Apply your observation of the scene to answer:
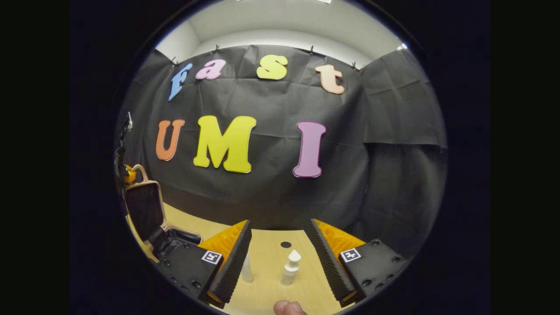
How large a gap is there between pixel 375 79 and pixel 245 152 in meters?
1.130

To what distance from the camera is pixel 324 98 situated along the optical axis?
28.34 inches

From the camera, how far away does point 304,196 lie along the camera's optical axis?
0.778 metres

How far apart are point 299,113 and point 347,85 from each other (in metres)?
0.478

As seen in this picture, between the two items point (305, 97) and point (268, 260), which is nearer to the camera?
point (268, 260)

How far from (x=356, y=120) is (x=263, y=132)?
2.087 ft

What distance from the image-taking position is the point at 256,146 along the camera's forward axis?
2.341 ft

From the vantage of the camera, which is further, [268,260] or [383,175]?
[383,175]

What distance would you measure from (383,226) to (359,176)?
0.427 meters

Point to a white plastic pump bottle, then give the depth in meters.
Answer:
[290, 268], 0.316 meters

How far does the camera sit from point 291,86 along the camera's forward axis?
707mm

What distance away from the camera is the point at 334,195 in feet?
2.677

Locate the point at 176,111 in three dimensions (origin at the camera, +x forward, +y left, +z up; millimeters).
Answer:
(694, 655, 443)

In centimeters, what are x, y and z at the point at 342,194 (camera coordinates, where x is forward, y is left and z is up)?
(82.3, -41.1, -16.9)

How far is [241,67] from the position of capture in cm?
67.5

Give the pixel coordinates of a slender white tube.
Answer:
(247, 269)

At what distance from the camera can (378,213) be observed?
739mm

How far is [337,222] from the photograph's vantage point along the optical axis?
0.841 m

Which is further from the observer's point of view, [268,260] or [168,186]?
[168,186]
